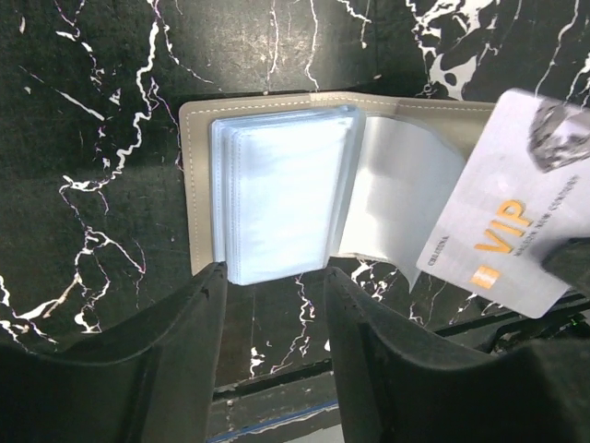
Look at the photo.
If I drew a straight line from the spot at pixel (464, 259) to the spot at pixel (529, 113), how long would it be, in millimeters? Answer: Approximately 63 millimeters.
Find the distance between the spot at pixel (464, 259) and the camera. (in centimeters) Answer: It's roughly 15.9 centimeters from the lens.
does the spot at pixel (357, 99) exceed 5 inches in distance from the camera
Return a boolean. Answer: True
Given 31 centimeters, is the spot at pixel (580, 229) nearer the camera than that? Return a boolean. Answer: True
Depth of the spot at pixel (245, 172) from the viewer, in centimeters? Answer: About 17.4 centimeters.
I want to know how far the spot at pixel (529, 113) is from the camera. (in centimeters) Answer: Roughly 11.6 centimeters.
